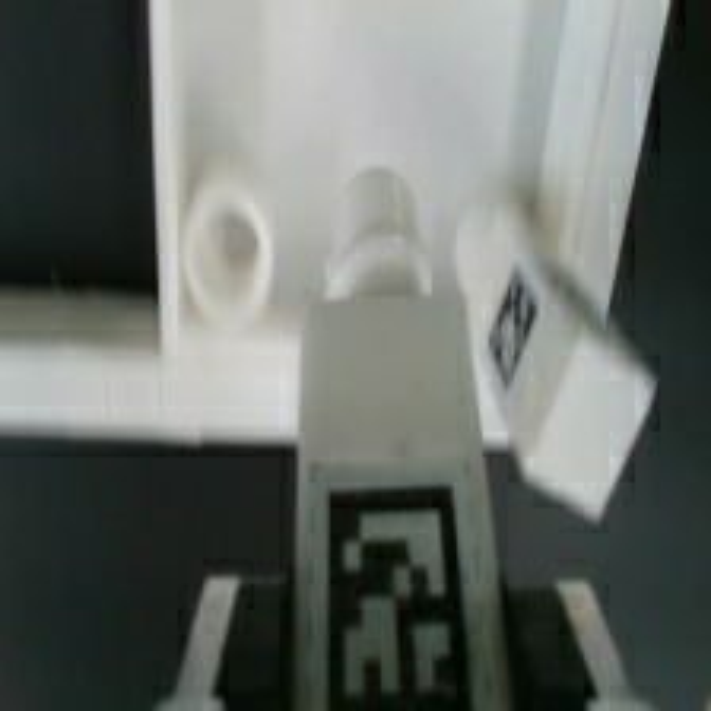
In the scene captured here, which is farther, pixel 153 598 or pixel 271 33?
pixel 153 598

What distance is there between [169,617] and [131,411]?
0.301ft

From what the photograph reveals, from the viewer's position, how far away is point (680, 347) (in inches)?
10.42

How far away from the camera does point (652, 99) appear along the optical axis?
0.221 meters

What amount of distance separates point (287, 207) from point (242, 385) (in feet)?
0.154

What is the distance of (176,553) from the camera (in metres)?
0.264

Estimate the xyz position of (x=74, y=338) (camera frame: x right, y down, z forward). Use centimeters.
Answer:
(-11.7, -0.3, 20.6)

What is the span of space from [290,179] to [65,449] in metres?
0.131

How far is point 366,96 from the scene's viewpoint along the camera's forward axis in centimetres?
20.7

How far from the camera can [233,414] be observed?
0.712 ft

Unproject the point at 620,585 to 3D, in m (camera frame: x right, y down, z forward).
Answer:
(0.162, 0.083, 0.313)

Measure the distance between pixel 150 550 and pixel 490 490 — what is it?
0.182m

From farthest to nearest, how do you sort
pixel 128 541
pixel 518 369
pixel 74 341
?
pixel 128 541
pixel 74 341
pixel 518 369

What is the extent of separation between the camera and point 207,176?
200 mm

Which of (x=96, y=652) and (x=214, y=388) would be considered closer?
(x=214, y=388)

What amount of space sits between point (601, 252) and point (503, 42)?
0.064 m

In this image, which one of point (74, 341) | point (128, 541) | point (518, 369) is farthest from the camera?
point (128, 541)

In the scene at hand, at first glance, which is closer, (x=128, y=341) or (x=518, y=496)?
(x=128, y=341)

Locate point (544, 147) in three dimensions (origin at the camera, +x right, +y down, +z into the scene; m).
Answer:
(0.080, -0.049, 0.218)

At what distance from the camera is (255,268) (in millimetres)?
203

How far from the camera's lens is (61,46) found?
0.189 m

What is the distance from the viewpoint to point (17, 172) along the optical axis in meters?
0.200

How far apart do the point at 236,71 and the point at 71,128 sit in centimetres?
6.6
